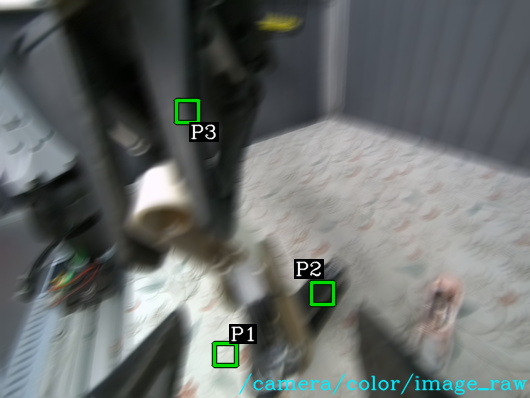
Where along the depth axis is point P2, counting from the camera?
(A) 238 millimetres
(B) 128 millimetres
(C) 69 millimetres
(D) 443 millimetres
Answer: A
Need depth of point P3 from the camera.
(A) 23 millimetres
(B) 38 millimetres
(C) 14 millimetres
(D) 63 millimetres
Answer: D
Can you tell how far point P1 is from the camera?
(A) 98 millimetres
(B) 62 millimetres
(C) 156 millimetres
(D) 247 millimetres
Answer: D
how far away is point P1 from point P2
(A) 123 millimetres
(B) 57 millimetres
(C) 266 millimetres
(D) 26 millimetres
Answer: A
